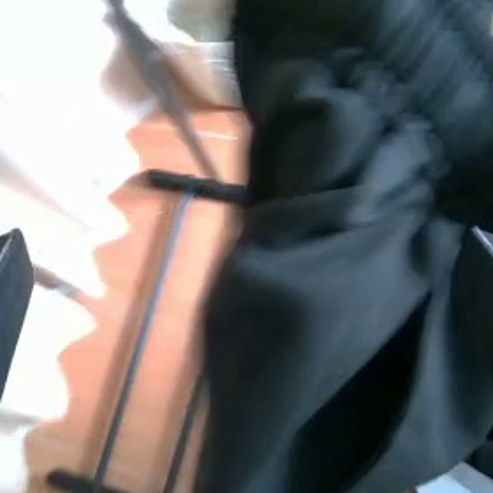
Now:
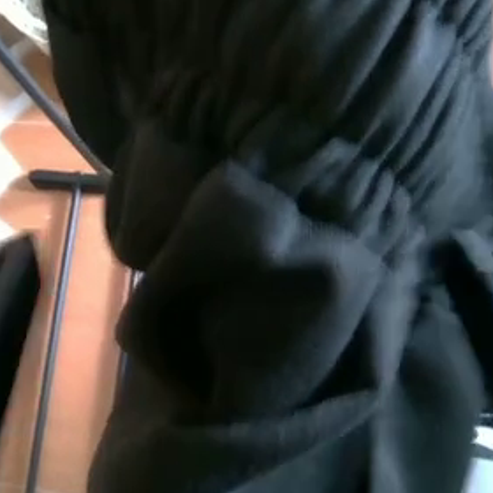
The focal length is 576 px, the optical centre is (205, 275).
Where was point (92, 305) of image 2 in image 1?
[184, 299]
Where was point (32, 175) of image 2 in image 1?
[149, 173]
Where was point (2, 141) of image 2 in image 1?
[128, 139]
